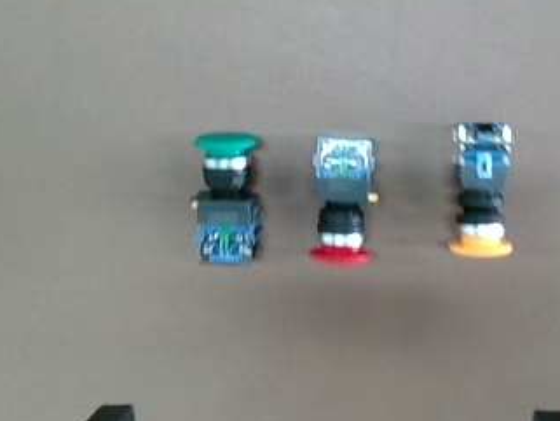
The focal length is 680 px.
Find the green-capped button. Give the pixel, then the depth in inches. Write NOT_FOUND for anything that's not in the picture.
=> x=227, y=201, 16 inches
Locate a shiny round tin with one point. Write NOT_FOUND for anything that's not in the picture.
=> NOT_FOUND
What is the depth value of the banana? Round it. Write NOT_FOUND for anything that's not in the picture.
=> NOT_FOUND
